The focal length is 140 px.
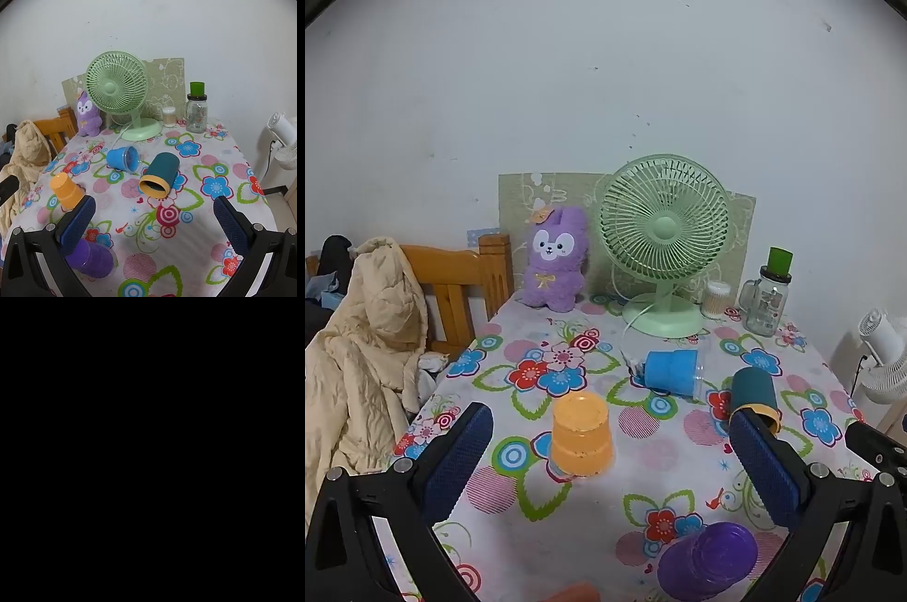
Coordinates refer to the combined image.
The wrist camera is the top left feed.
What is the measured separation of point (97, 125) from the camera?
609 mm

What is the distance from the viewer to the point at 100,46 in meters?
0.482

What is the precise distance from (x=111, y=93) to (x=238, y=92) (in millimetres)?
555

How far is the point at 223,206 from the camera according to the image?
8.7 centimetres

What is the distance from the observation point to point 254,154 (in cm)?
69.1

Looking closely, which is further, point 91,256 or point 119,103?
point 119,103

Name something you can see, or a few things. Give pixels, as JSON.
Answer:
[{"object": "white standing fan", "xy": [293, 141]}]

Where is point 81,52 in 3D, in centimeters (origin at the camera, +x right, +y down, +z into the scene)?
(-31.9, -45.5, 49.6)

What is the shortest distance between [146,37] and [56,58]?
47.3 cm

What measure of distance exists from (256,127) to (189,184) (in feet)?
1.975

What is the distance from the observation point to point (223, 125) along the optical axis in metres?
0.554

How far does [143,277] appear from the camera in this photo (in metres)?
0.162

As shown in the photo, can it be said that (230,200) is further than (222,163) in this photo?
No

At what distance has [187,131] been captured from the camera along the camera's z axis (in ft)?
1.764

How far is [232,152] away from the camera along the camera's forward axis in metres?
0.394

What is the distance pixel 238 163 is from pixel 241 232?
0.360m

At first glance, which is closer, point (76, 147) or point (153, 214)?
point (153, 214)

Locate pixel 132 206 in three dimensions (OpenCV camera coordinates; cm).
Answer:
(-3.6, 12.9, 29.3)
